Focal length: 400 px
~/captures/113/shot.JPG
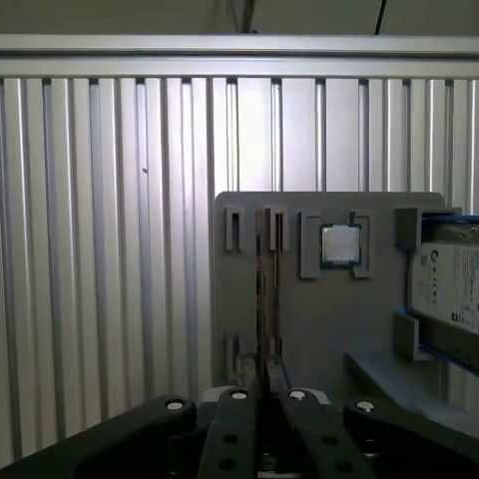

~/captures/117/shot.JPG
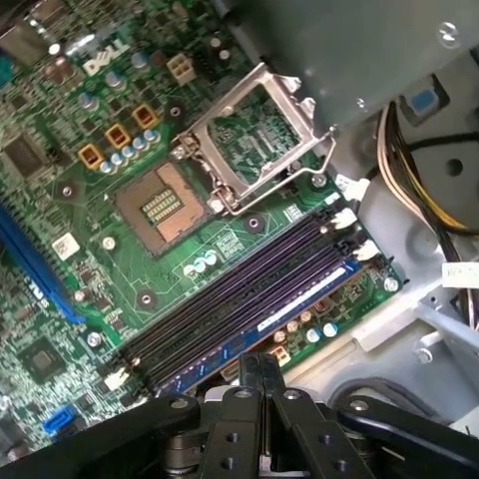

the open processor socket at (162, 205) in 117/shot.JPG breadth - 3.8 cm.
